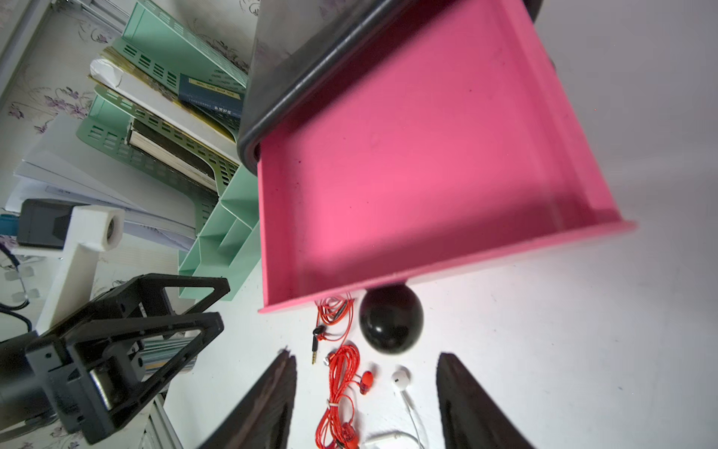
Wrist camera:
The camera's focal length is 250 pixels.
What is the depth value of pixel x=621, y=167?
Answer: Roughly 0.185 metres.
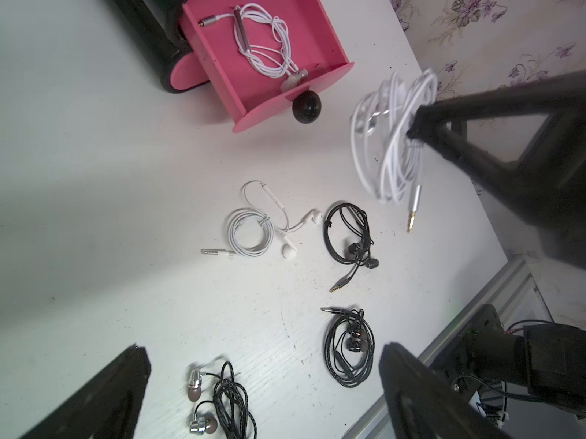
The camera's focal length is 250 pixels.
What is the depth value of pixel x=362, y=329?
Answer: Roughly 0.326 metres.
